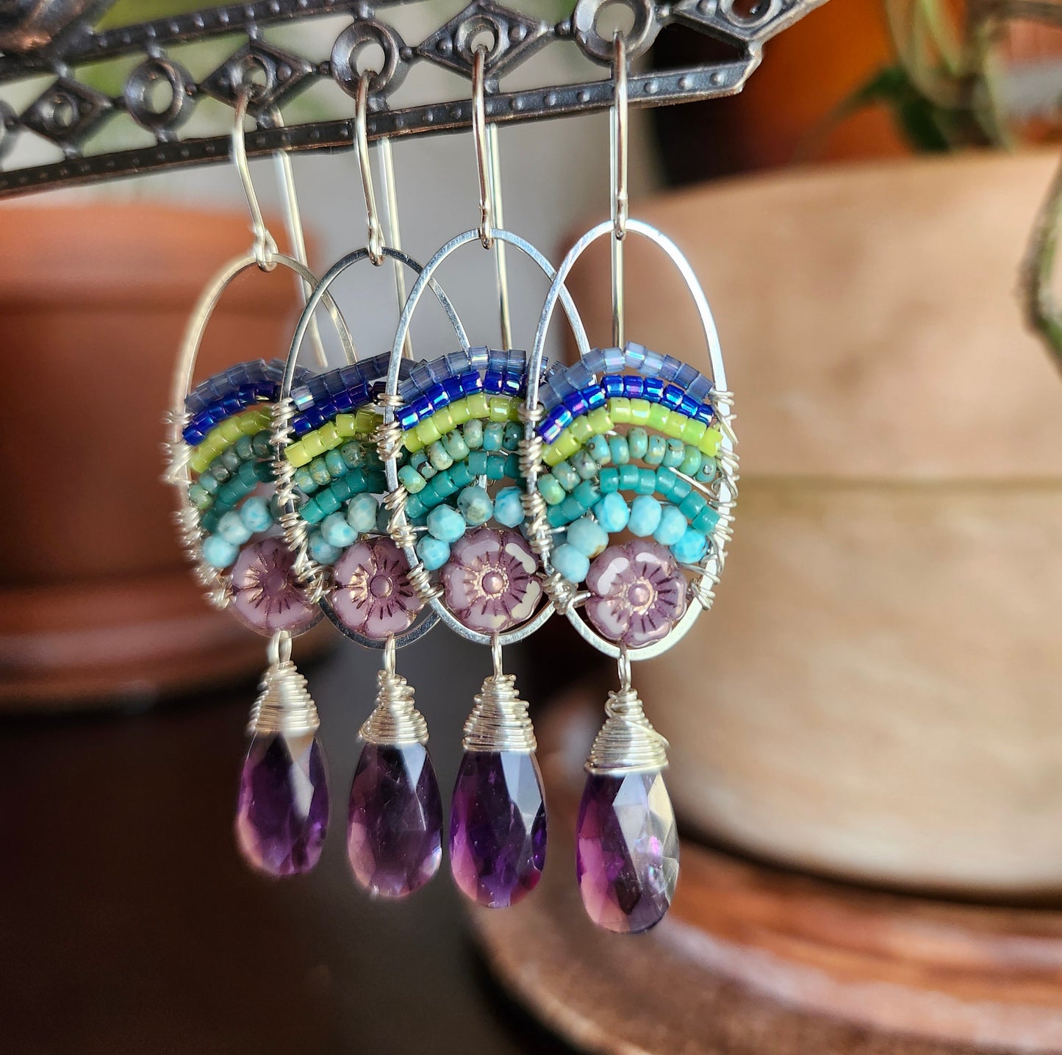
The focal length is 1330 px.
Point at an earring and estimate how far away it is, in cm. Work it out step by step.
Position in the image: (652, 577)
Endpoints: (620, 42), (627, 928)
Size in pixels = √((627 - 620)² + (928 - 42)²) = 886 px
True size ≈ 6.1 cm
Distance from the camera = focal length · true size / size in pixels = 1330 · 6.1 / 886 = 9.2 cm
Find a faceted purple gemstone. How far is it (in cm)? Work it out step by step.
Position in the image: (627, 850)
Endpoints: (627, 773), (629, 933)
Size in pixels = √((629 - 627)² + (933 - 773)²) = 160 px
True size ≈ 1.1 cm
Distance from the camera = focal length · true size / size in pixels = 1330 · 1.1 / 160 = 9.1 cm
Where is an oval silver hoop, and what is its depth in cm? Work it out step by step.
Position in the image: (725, 445)
Endpoints: (630, 219), (675, 643)
Size in pixels = √((675 - 630)² + (643 - 219)²) = 426 px
True size ≈ 2.9 cm
Distance from the camera = focal length · true size / size in pixels = 1330 · 2.9 / 426 = 9.1 cm
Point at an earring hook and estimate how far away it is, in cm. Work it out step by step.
Position in the image: (248, 185)
Endpoints: (240, 90), (265, 270)
Size in pixels = √((265 - 240)² + (270 - 90)²) = 182 px
True size ≈ 1.3 cm
Distance from the camera = focal length · true size / size in pixels = 1330 · 1.3 / 182 = 9.5 cm
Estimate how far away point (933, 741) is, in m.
0.11
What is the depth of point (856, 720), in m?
0.11
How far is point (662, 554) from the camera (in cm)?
9.1
